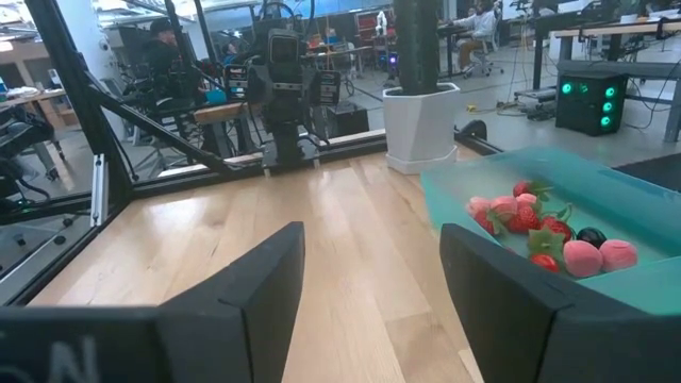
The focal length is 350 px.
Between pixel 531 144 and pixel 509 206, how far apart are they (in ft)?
9.554

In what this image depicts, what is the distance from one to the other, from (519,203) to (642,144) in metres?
2.982

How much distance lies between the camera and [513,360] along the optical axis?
0.069m

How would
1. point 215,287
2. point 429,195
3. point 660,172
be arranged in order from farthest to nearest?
point 660,172 → point 429,195 → point 215,287

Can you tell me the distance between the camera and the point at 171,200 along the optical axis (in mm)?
698

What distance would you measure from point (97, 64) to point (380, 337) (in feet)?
14.232

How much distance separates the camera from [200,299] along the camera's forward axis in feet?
0.203

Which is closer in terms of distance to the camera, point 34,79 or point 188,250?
point 188,250

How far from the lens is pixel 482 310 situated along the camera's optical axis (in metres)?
0.081

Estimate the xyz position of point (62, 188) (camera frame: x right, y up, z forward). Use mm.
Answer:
(-2660, 24, 3268)

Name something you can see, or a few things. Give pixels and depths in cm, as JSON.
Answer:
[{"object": "dark berry", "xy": [591, 238], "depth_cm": 34.2}]

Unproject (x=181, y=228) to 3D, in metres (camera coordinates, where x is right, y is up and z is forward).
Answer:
(-0.261, -0.061, 0.566)

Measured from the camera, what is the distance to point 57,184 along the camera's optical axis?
11.013ft

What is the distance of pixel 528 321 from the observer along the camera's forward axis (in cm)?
6.4

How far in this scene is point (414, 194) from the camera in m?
0.549

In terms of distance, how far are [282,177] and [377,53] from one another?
13.949 feet

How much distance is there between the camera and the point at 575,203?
44.0cm

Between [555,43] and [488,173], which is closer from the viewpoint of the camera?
[488,173]
